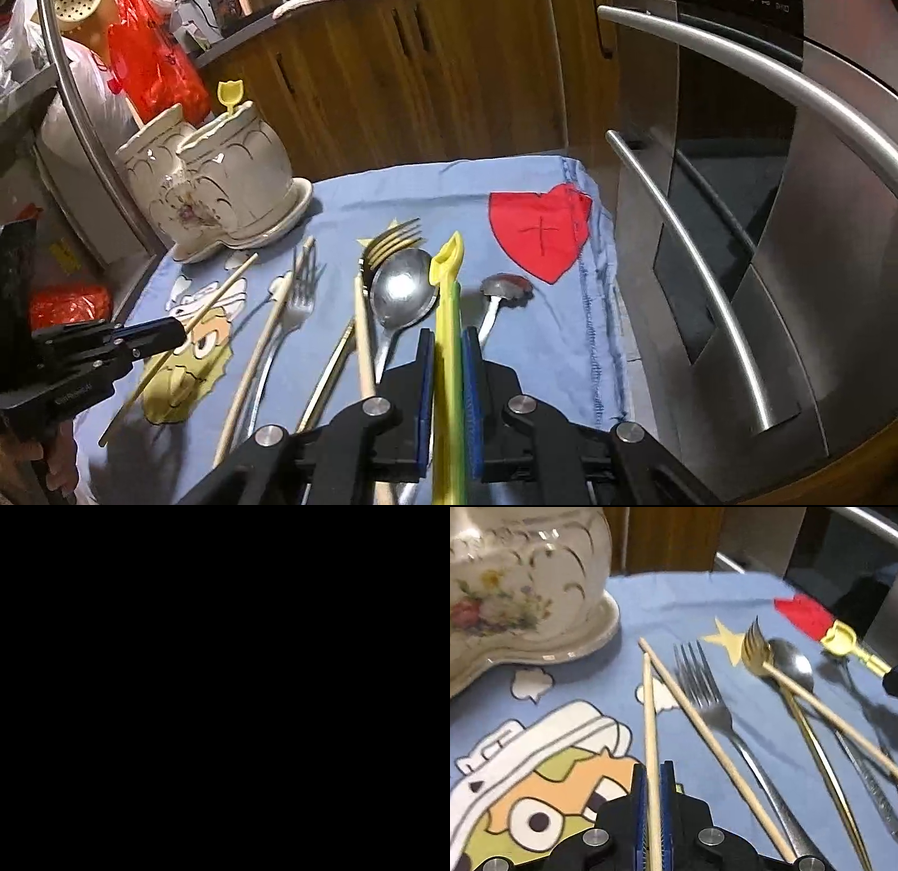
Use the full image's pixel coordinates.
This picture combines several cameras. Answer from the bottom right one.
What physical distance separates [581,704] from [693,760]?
0.075 meters

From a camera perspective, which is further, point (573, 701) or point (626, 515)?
point (626, 515)

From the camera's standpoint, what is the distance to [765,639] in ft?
0.861

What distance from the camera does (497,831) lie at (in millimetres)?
128

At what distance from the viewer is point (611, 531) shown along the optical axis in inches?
40.08

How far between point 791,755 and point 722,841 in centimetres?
12.4

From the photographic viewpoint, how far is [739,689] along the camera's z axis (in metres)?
0.219

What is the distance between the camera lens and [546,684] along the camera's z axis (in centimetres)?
19.5

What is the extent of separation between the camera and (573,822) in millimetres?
141

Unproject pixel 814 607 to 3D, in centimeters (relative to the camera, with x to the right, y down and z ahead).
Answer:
(15.1, -8.7, 31.8)

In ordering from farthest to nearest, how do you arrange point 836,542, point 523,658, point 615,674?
point 836,542, point 615,674, point 523,658

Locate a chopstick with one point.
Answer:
(652,746)

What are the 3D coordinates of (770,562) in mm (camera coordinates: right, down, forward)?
(189, -245, 575)

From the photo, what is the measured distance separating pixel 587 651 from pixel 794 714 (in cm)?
14.1

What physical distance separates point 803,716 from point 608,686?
13.1cm

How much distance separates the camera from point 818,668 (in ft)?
0.821

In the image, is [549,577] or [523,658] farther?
[523,658]

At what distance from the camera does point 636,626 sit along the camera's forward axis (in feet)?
0.800
